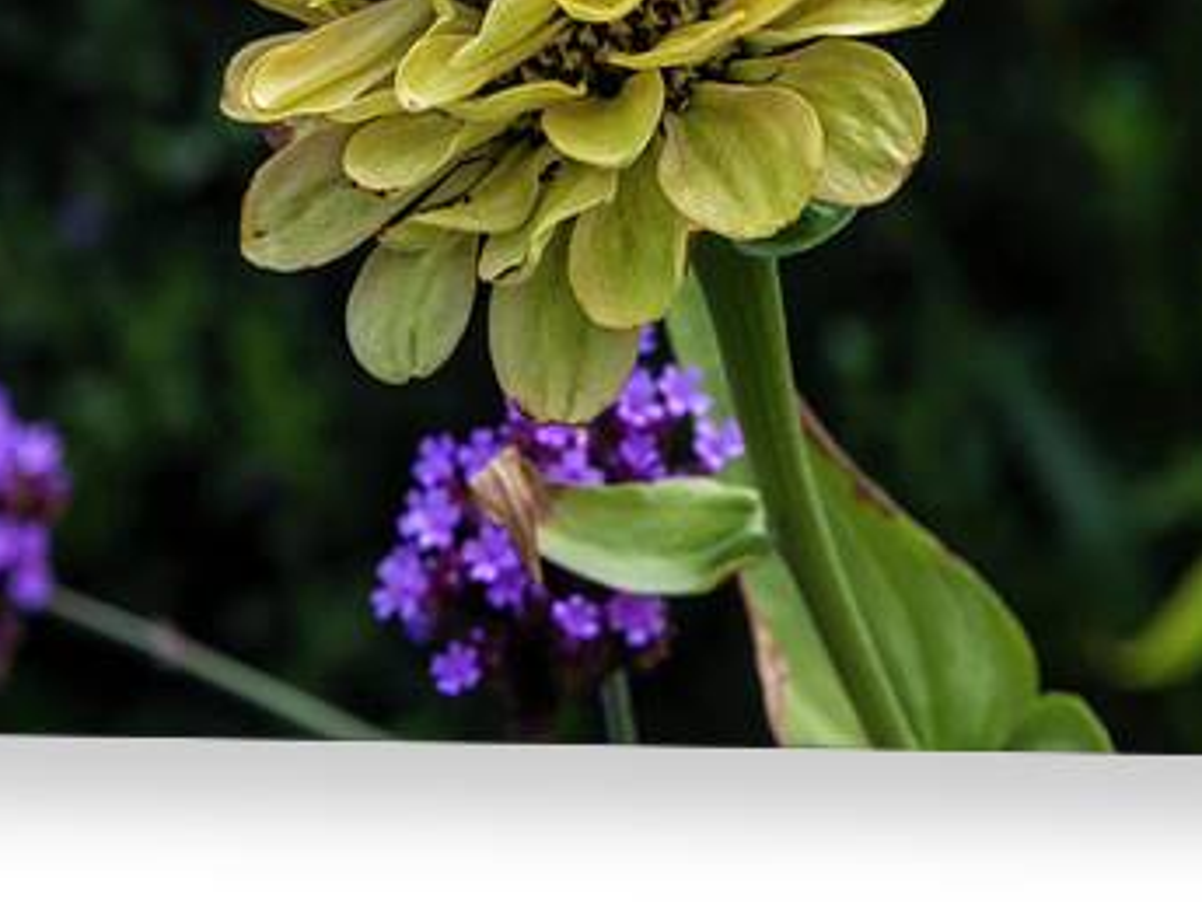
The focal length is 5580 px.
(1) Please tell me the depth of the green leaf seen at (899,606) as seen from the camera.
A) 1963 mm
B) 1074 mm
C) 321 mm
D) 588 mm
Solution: D) 588 mm
